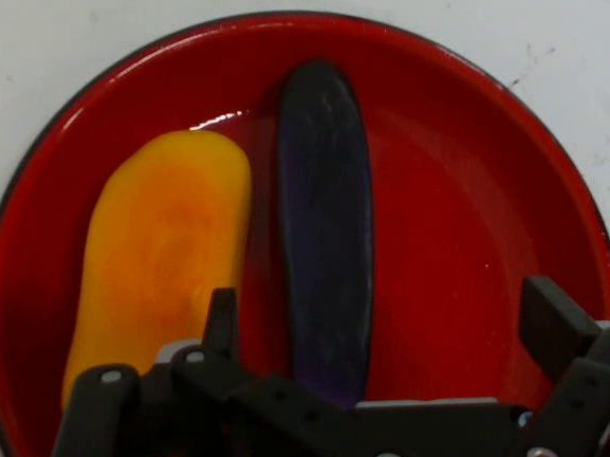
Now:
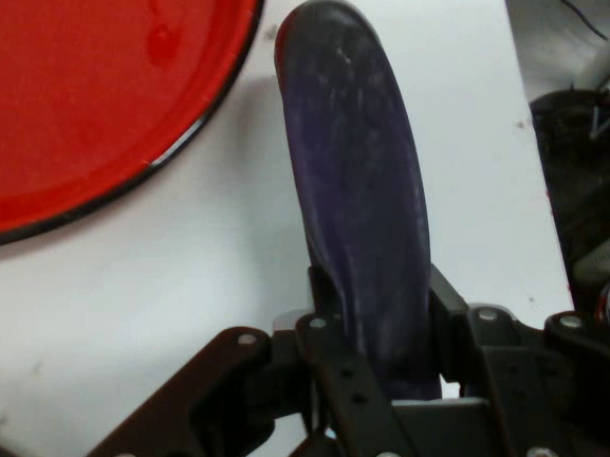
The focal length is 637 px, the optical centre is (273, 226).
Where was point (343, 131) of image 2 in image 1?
moved
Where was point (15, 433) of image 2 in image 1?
out of view
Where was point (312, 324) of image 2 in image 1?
on the gripper
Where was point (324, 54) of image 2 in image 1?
moved
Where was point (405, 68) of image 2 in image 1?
out of view
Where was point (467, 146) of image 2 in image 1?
out of view
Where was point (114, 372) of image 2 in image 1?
out of view
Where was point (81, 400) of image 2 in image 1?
out of view
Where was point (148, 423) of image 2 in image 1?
on the gripper
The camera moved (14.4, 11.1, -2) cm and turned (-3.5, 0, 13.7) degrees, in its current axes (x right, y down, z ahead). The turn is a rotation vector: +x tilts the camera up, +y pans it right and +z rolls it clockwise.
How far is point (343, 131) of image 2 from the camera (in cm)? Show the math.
In image 1: it moved, so can't triangulate
Depth ≈ 17.9 cm
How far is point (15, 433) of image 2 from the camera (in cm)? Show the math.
In image 1: out of view, so can't triangulate
Depth ≈ 25.2 cm
